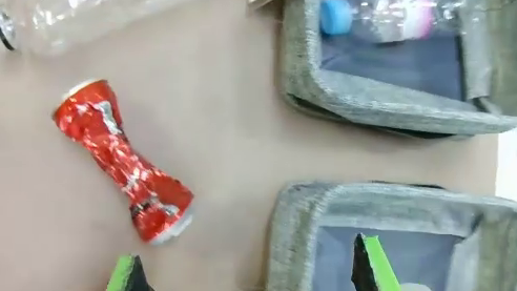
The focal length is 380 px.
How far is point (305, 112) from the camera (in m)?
0.327
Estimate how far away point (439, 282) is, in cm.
33.3
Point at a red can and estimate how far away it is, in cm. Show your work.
Location: (124, 162)
Edges: (72, 89), (179, 233)
Span in the image = sqrt((179 - 72)^2 + (233 - 89)^2) = 179 px
Real span ≈ 12.8 cm
Distance = focal length * real span / span in the image = 380 * 12.8 / 179 = 27.2 cm
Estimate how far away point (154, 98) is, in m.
0.309
